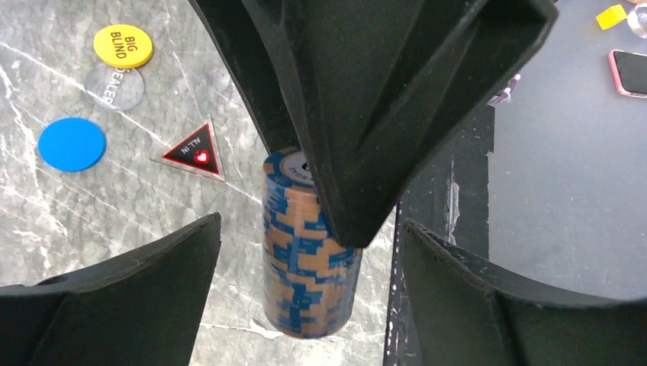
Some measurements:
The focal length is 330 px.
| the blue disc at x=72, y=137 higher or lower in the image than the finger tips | higher |
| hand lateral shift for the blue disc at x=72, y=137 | left 218 mm |
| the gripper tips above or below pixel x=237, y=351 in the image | above |
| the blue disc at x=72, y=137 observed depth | 291 mm |
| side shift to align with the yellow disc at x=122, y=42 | left 192 mm |
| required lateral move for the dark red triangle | left |
